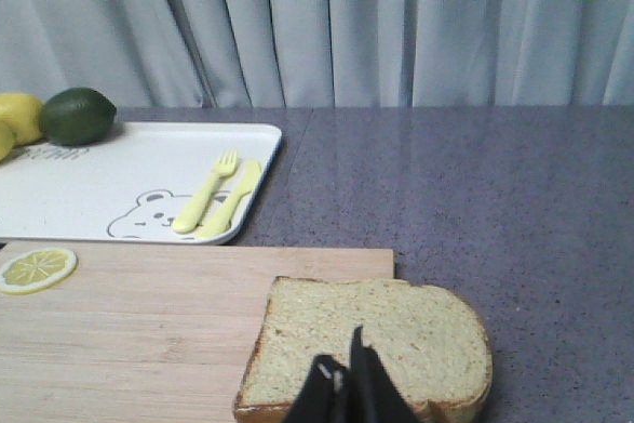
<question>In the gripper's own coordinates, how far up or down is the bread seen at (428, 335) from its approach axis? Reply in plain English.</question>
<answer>Move 3.7 inches down.</answer>
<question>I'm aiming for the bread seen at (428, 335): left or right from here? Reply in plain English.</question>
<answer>Right, that's it.</answer>
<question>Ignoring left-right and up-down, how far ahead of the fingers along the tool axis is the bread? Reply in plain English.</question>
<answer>7.5 inches more.</answer>
